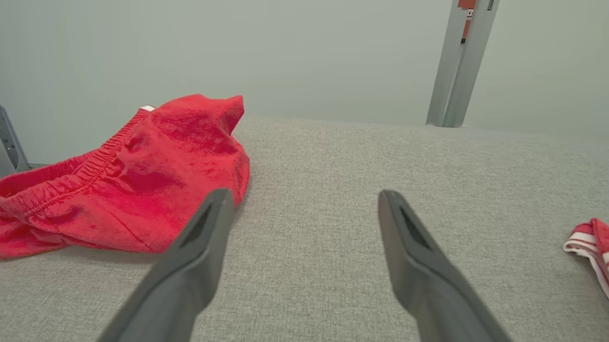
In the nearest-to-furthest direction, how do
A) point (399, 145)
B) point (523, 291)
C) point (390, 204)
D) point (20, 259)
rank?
point (390, 204) → point (523, 291) → point (20, 259) → point (399, 145)

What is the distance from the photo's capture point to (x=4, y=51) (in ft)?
2.424

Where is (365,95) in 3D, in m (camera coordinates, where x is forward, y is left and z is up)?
(0.745, -0.126, 0.153)

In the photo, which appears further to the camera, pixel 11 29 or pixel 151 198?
pixel 11 29

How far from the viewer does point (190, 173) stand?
0.252m

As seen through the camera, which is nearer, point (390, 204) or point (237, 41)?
point (390, 204)

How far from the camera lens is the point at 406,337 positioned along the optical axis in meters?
0.204

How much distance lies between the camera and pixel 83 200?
239 mm

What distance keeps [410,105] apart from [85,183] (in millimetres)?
635

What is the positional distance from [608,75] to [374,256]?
72.6cm

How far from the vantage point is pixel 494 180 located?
1.104 feet

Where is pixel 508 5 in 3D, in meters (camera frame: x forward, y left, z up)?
(0.643, -0.360, 0.291)

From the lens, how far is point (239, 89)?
753 mm

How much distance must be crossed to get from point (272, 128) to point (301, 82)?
0.333 m

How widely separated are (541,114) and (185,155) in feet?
2.448

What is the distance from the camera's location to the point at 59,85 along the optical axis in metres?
0.773

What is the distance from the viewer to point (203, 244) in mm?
81

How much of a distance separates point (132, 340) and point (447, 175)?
32.9cm

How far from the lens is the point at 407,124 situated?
766 millimetres

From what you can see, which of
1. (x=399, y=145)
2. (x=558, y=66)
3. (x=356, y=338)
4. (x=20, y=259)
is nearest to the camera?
(x=356, y=338)

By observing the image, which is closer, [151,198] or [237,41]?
[151,198]

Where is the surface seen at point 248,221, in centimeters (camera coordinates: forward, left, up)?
(28.2, 4.3, -4.0)

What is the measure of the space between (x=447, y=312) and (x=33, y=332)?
0.792 ft
